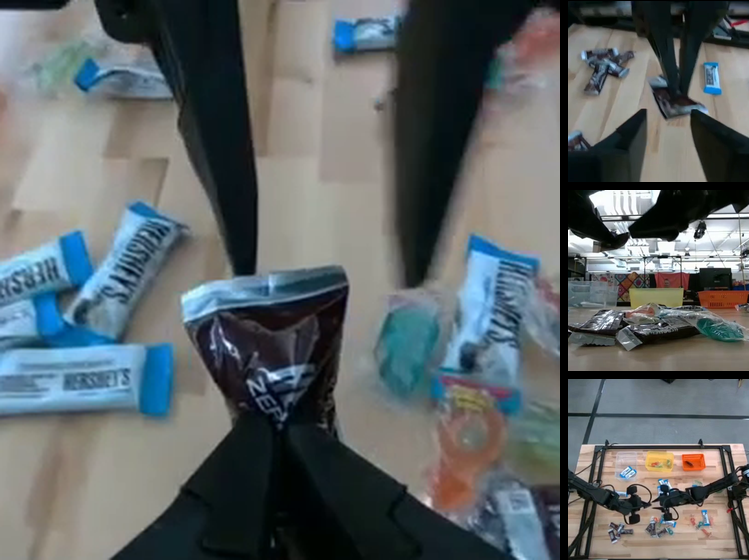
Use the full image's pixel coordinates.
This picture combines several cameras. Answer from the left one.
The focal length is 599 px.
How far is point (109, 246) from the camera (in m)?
0.317
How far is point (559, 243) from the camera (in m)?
0.287
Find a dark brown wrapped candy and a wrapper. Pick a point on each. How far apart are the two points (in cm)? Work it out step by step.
Dark brown wrapped candy: pixel (270, 347), depth ≈ 10.7 cm
Wrapper: pixel (271, 413), depth ≈ 10.4 cm
Difference in the image plane ≈ 1.2 cm
Depth difference = 10.7 - 10.4 = 0.3 cm
Distance = sqrt(difference in the image plane^2 + depth difference^2) = sqrt(1.2^2 + 0.3^2) = 1.2 cm
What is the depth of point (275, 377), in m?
0.106
